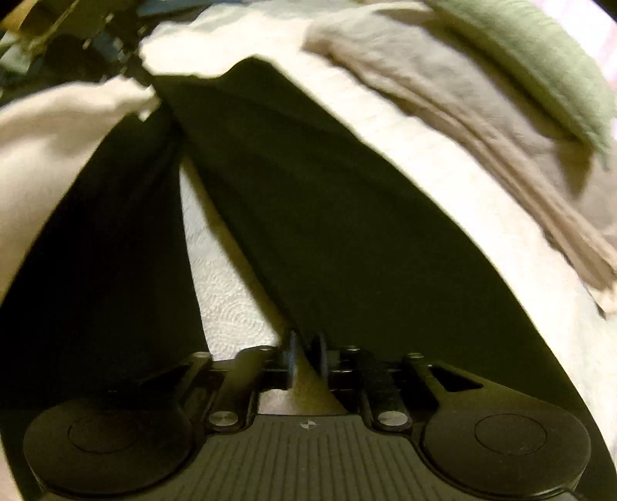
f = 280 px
Find the depth of the pants at (328, 216).
A. 0.08 m
B. 0.13 m
C. 0.33 m
D. 0.20 m
D.
Is point (222, 34) at less than 0.8 m from the camera?
A. No
B. Yes
B.
Tell me the distance from the camera to point (391, 91).
A. 0.37 m
B. 0.53 m
C. 0.26 m
A.
